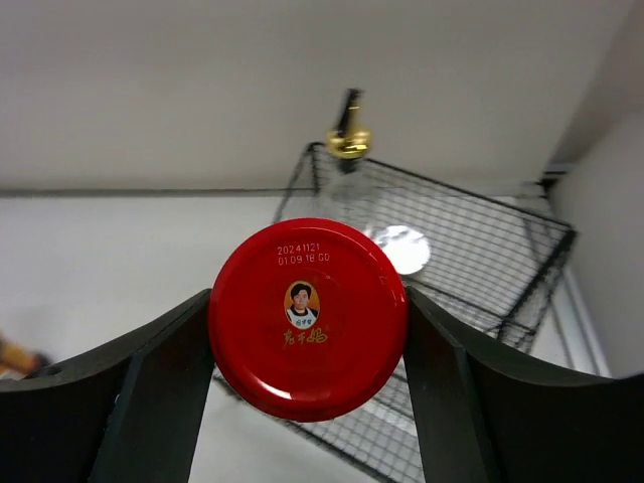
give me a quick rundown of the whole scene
A gripper with dark fingers is holding a jar with a round red lid, seen from above. Behind it is a black wire rack or basket on a pale surface, with a clear item with a gold and black top in it. The background is plain, light and a bit blurry.
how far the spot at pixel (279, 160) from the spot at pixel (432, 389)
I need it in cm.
58.5 centimeters
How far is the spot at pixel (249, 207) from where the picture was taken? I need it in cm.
66.8 centimeters
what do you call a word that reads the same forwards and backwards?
It's called a palindrome.
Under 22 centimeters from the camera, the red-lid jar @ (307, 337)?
yes
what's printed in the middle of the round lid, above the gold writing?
a small portrait of a person
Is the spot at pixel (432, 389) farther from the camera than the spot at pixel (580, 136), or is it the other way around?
the spot at pixel (580, 136)
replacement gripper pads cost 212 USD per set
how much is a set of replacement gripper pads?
212 USD
